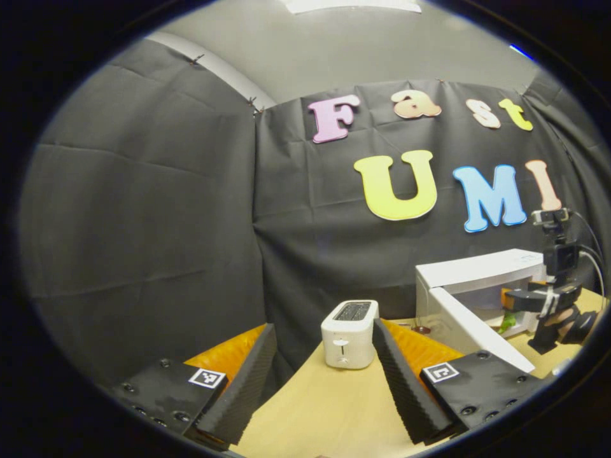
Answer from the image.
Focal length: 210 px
(1) Which lies at the greater depth: pixel (310, 334) or pixel (449, 270)?
Solution: pixel (310, 334)
(2) Which lies at the greater depth: the white toaster seen at (349, 334) or pixel (363, 169)?
Solution: pixel (363, 169)
(3) Which lies at the greater depth: pixel (210, 291) or pixel (277, 256)?
Solution: pixel (277, 256)
(4) Judge whether pixel (407, 229) lies more than 50 cm away from the camera. (yes/no)
Solution: yes
